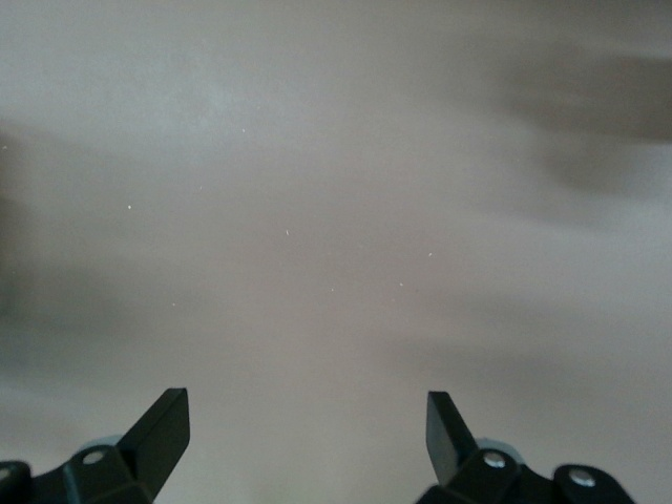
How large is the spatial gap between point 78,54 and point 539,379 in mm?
757

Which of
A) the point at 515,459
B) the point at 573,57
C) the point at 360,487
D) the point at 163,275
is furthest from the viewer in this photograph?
the point at 360,487

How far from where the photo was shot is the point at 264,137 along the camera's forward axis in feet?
1.731

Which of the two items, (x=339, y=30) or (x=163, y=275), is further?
(x=163, y=275)

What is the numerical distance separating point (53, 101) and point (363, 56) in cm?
41.8

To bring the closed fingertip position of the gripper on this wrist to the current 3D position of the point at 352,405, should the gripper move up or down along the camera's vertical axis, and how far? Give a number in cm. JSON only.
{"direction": "down", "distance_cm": 16.0}

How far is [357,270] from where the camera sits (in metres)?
0.549

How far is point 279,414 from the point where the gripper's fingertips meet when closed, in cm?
47.2

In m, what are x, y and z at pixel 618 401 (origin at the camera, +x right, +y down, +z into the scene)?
(0.386, 0.204, 0.554)

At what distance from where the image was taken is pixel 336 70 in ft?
1.664

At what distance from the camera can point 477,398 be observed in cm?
56.8

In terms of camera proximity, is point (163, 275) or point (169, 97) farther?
point (163, 275)

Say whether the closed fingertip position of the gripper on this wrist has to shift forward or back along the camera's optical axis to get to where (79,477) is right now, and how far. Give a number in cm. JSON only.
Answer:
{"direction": "back", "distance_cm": 6.3}

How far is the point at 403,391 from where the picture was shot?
574mm

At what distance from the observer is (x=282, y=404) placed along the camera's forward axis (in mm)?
592

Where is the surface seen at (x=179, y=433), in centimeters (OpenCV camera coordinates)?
(-5.7, 6.4, 14.4)

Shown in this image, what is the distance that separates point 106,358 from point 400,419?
442 millimetres

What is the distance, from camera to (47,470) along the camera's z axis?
0.640 m

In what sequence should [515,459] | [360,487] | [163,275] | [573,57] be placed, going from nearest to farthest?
1. [515,459]
2. [573,57]
3. [163,275]
4. [360,487]

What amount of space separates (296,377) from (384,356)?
130 millimetres

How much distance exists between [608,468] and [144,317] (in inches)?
27.44

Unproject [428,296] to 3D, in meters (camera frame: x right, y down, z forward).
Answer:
(0.122, 0.058, 0.548)

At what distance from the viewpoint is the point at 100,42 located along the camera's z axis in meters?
0.522

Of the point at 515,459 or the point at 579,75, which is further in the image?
the point at 579,75

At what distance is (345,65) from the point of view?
1.659ft

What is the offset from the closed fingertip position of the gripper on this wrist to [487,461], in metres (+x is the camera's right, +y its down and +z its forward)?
(0.049, -0.006, -0.060)

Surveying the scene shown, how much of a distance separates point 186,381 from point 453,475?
0.566 m
